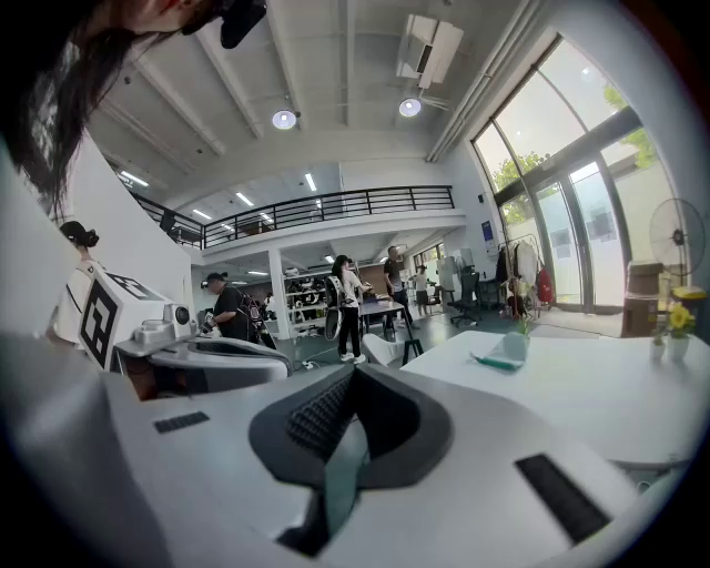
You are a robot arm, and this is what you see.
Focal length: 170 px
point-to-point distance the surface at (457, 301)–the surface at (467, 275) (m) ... 0.58
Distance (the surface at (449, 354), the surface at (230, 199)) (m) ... 6.29
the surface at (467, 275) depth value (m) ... 2.73
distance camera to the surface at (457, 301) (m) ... 3.03
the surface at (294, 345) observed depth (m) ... 3.33
